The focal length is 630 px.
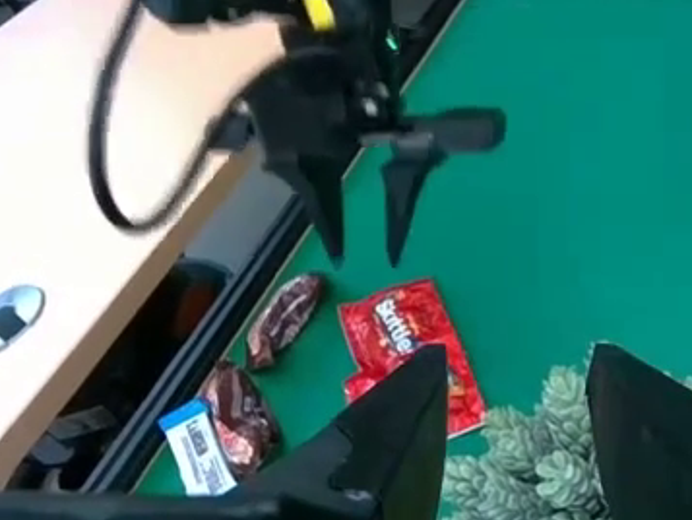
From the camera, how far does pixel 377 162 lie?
0.588 meters

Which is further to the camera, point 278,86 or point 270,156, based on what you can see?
point 270,156

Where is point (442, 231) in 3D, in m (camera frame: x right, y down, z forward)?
(0.079, -0.022, 0.498)

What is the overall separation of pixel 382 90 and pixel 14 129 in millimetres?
685

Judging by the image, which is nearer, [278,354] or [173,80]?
[278,354]

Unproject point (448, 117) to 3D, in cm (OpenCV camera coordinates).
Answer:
(5.7, -7.7, 33.7)

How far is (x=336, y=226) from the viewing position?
418 mm

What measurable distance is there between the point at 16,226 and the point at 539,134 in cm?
53.3

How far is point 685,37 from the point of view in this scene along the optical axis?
551mm

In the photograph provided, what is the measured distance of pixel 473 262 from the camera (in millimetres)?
466

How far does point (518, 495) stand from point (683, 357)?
197 mm

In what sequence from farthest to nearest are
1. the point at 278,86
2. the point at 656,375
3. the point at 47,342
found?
the point at 47,342 → the point at 278,86 → the point at 656,375

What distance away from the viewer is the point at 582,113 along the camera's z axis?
532 mm

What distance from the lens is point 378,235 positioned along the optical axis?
524 mm

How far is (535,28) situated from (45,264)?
0.539 metres

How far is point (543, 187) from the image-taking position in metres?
0.490

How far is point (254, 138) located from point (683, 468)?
339 mm

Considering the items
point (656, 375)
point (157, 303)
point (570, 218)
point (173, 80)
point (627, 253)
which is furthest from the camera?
point (173, 80)

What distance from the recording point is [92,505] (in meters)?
0.039

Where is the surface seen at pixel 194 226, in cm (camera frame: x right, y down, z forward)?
(-13.6, -3.1, 61.5)

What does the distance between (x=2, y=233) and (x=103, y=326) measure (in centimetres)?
22.6

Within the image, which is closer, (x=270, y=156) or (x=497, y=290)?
(x=270, y=156)

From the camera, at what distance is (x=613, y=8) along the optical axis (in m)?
0.624
